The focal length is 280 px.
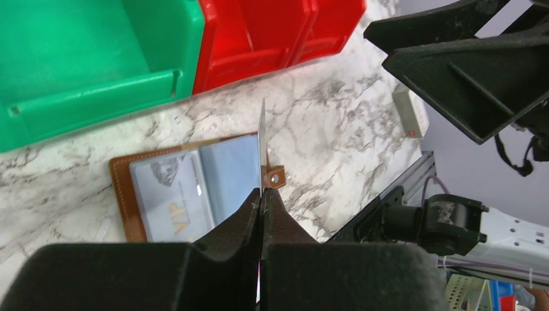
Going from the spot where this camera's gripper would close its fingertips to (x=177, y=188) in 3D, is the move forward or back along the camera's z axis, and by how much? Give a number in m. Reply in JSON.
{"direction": "forward", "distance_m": 0.086}

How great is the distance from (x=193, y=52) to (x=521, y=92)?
8.08 inches

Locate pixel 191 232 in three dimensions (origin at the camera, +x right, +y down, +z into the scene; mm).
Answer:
(-74, 64, 241)

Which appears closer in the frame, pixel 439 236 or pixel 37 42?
pixel 37 42

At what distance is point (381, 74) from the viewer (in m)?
0.541

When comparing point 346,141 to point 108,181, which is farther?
point 346,141

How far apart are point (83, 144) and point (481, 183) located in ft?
2.539

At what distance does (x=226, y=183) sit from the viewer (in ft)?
0.877

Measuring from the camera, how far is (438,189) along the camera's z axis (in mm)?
724

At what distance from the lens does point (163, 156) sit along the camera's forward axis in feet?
0.756

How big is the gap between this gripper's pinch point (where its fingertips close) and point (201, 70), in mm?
114

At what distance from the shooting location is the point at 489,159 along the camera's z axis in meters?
0.630

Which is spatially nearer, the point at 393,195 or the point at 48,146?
the point at 48,146

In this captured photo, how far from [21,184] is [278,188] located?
22.7 centimetres

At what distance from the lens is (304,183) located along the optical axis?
0.366m

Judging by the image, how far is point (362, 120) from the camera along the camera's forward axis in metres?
0.481

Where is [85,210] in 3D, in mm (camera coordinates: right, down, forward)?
(-135, 36, 195)

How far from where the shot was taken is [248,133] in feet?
0.987

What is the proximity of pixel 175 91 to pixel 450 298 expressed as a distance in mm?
840

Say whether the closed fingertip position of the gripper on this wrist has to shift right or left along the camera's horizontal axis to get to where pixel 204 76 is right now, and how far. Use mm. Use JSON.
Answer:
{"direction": "left", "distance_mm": 49}

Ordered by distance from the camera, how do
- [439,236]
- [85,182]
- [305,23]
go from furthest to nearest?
[439,236] → [305,23] → [85,182]

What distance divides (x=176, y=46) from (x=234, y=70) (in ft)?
0.202

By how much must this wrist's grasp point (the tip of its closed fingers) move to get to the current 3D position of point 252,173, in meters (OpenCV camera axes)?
(-0.019, -0.003, 0.142)

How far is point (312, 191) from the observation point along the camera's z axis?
37.7cm

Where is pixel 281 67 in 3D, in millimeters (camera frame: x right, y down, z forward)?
(5, -95, 291)

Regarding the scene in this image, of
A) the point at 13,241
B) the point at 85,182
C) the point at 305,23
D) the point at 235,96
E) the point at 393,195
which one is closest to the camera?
the point at 13,241

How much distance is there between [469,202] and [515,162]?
0.982ft
